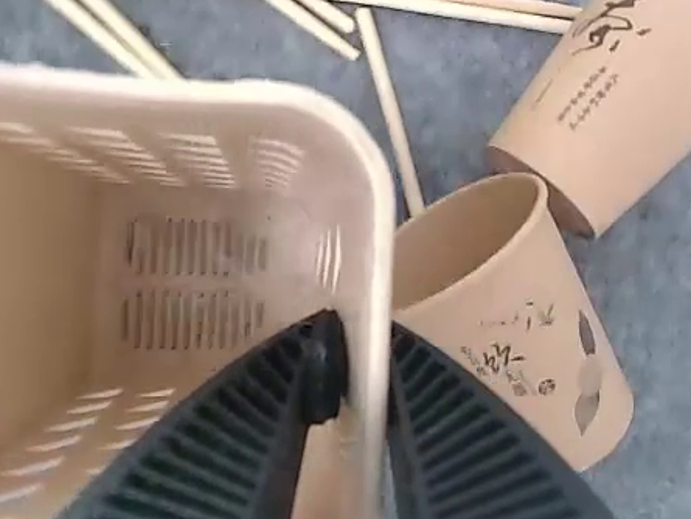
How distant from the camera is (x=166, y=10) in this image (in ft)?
0.830

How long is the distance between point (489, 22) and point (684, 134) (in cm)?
8.8

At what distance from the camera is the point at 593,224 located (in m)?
0.233

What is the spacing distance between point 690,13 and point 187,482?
0.703ft

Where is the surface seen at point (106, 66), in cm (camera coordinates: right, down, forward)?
(-8.3, -6.8, 25.0)

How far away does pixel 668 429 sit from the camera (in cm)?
29.0

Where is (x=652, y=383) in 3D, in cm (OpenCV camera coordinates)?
(12.9, 5.2, 28.8)

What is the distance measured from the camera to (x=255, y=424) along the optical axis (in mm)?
103

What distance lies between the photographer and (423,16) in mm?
269

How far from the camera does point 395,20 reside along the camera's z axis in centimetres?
26.7

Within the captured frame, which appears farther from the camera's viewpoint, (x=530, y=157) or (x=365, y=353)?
(x=530, y=157)

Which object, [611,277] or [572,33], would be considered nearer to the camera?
[572,33]

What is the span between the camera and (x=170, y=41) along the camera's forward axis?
0.253m

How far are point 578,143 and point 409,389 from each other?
0.147 meters

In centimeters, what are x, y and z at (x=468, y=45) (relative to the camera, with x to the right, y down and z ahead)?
(4.9, -8.5, 27.2)

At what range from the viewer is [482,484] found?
0.090 m

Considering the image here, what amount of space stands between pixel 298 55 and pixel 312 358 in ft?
0.558

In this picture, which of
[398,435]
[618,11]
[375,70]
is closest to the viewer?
[398,435]

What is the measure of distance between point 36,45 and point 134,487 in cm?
20.3

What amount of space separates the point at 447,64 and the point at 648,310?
5.21 inches

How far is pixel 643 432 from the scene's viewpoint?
287 mm

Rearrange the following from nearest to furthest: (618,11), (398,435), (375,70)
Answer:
(398,435)
(618,11)
(375,70)

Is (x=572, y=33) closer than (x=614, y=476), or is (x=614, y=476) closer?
(x=572, y=33)
